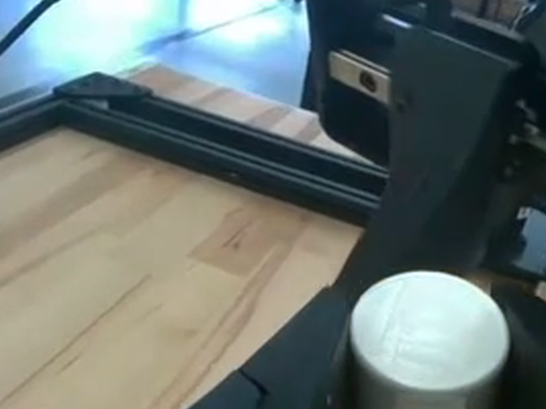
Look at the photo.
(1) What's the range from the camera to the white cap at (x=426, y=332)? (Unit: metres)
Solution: 0.091
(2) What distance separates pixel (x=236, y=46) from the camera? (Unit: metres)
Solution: 3.590
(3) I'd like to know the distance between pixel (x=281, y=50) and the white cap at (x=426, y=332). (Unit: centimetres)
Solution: 366.0
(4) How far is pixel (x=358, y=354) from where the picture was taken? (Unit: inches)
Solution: 3.5
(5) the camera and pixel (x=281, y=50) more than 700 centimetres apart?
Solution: No.
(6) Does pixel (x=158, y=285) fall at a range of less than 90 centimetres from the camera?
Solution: Yes.
